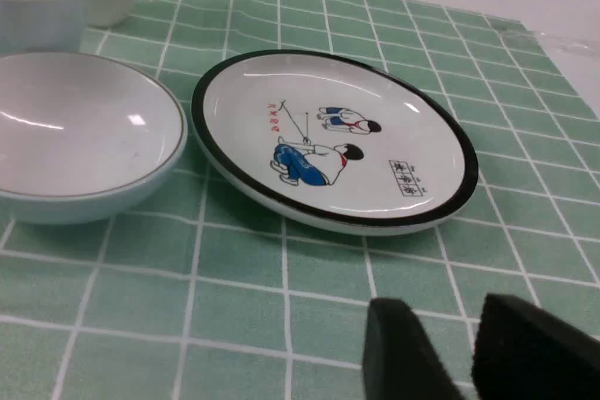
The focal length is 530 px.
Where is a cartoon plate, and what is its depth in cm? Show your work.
Position in the image: (333, 140)
Endpoints: (192, 100), (475, 186)
Size in the image = √((475 - 192)² + (186 - 100)²) = 296 px
Actual size ≈ 17.3 cm
Distance = focal length × actual size / size in the image = 530 × 17.3 / 296 = 31.0 cm
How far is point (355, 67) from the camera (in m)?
0.396
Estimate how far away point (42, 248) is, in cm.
25.0
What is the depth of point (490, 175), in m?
0.354
